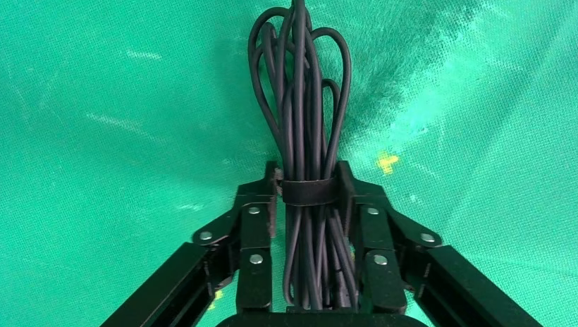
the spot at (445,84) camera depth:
15.9 cm.
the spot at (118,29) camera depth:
16.3 cm.
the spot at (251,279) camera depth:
8.7 cm.
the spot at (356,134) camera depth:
16.4 cm.
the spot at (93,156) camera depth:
17.1 cm.
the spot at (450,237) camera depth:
16.8 cm.
